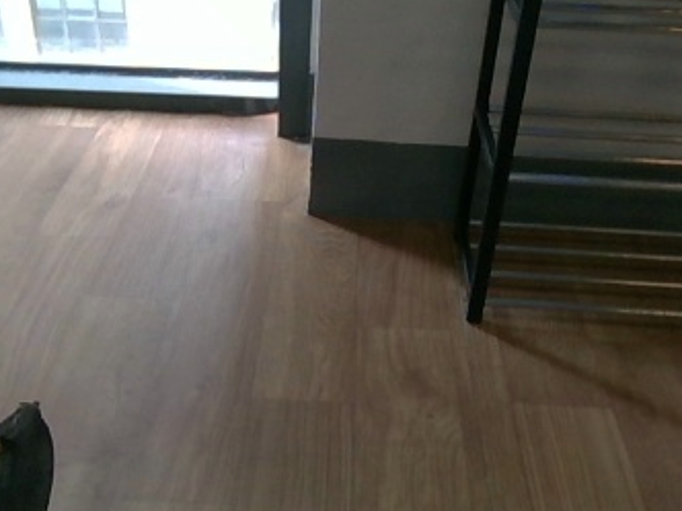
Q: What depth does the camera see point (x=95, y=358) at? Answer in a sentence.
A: The picture puts point (x=95, y=358) at a depth of 88.0cm.
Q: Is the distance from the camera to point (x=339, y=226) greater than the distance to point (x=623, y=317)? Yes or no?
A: Yes
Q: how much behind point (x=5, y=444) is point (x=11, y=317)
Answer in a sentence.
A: How much farther point (x=11, y=317) is than point (x=5, y=444) from the camera: 85.0cm.
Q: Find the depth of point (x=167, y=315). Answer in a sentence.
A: Measured from the camera, point (x=167, y=315) is 94.6cm away.
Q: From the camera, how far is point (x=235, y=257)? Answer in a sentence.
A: The distance from the camera to point (x=235, y=257) is 104.5cm.
